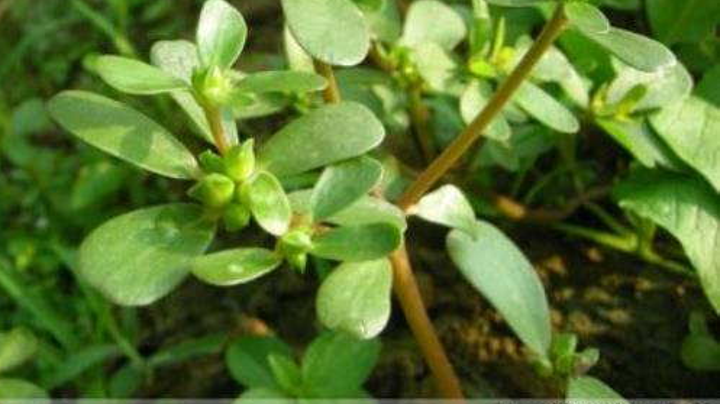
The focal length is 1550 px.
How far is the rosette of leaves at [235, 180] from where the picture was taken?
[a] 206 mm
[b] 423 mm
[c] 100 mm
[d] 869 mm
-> a
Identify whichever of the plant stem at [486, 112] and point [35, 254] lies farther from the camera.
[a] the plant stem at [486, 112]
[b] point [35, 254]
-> b
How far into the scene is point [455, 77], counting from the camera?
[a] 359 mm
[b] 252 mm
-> b
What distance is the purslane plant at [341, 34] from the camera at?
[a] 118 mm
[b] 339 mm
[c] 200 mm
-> c
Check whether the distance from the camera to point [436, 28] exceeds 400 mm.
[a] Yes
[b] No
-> b
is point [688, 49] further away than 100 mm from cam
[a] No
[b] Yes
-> b
